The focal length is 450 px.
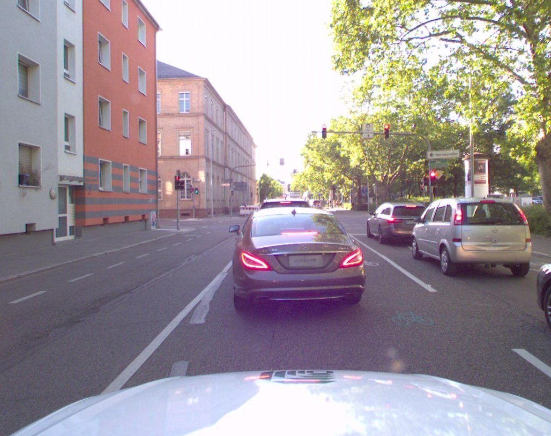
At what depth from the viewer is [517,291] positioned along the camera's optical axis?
24.6 feet

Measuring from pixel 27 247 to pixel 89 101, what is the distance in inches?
274

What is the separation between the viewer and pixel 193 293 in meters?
7.95

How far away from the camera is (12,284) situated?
967cm

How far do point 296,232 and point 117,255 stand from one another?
9711mm

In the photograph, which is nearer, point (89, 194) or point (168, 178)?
point (89, 194)

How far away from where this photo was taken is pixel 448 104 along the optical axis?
44592 mm

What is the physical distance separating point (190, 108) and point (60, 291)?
126 feet

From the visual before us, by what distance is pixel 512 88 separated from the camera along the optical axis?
1813 centimetres

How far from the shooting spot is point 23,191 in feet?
47.2

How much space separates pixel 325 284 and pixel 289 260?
54 cm

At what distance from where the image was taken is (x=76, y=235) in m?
18.7

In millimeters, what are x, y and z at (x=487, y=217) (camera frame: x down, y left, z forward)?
(-26, -4459, 9391)

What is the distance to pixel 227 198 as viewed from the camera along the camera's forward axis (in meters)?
57.2

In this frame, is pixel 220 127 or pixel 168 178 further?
pixel 220 127

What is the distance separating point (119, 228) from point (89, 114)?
5938 millimetres

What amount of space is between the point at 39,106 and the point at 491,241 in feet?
47.1

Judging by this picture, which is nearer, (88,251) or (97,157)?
(88,251)

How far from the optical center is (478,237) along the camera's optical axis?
29.0ft

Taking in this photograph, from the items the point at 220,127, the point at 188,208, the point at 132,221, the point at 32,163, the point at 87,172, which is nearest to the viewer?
the point at 32,163

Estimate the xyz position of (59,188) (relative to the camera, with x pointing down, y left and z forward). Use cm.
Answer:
(-113, 801, 1715)

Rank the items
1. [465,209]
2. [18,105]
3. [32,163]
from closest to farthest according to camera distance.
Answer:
[465,209], [18,105], [32,163]

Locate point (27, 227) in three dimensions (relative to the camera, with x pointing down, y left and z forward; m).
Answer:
(0.27, 8.05, 15.09)
